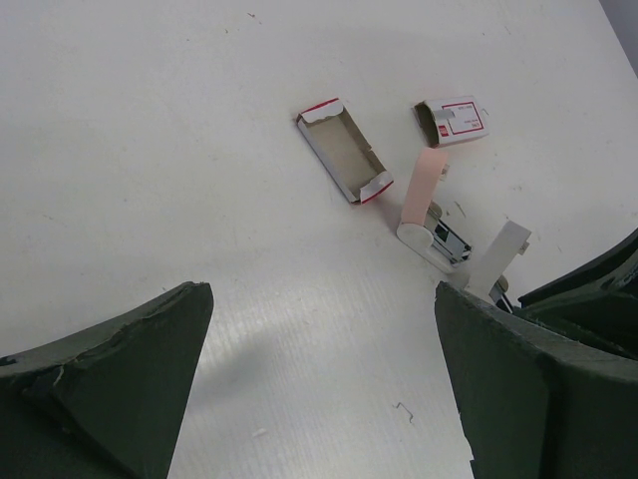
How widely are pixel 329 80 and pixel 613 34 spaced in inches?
22.07

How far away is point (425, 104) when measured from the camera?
1.038 feet

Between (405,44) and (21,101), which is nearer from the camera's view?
(21,101)

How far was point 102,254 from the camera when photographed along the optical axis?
193mm

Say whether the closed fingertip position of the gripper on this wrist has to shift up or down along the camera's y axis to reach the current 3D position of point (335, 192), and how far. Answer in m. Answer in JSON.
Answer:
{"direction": "up", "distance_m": 0.053}

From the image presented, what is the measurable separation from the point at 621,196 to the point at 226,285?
0.48 m

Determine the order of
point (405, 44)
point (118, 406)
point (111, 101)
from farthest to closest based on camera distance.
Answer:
point (405, 44), point (111, 101), point (118, 406)

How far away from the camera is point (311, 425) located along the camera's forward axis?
216mm

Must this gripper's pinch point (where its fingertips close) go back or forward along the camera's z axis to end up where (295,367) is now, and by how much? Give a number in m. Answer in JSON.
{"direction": "forward", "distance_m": 0.072}

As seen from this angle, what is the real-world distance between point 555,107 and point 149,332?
0.50 meters

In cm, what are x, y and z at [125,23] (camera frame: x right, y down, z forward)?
(-11.7, -13.2, 23.2)

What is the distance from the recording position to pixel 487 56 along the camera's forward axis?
1.334ft

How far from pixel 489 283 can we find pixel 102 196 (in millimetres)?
245

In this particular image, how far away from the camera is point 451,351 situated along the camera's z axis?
0.13m

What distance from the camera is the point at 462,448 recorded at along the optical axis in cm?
25.7

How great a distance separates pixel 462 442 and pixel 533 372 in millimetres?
215

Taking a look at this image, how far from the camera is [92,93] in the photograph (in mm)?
212

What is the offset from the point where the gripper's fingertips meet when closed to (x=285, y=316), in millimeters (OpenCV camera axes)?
(-20, 24, 78)

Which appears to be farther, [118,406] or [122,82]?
[122,82]

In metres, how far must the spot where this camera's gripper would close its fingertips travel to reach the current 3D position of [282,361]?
0.09

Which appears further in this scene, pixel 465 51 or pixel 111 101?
pixel 465 51

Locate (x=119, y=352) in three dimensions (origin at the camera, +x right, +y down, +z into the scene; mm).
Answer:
(-45, 24, 87)

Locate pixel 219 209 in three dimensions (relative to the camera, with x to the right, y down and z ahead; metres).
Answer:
(-0.058, -0.020, 0.227)

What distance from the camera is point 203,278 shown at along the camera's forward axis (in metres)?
0.21

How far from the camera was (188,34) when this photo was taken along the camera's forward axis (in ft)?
0.82

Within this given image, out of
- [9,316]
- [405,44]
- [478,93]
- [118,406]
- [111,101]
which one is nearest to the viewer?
[118,406]

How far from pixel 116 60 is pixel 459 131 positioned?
259 millimetres
